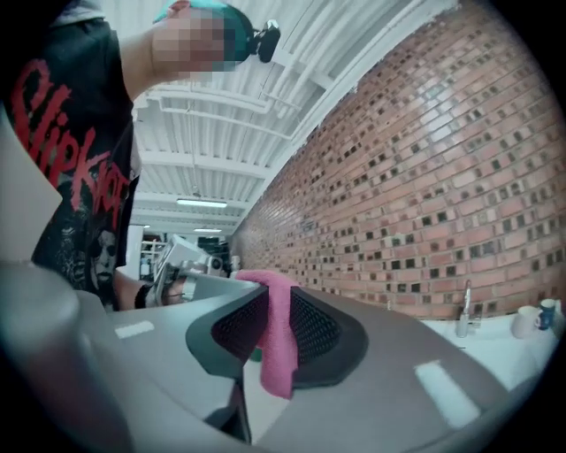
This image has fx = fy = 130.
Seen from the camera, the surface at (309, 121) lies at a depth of 4 ft.
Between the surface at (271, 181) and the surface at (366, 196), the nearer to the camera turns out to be the surface at (366, 196).
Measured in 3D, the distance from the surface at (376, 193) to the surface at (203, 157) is 8 ft.
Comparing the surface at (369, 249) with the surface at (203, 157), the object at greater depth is the surface at (203, 157).
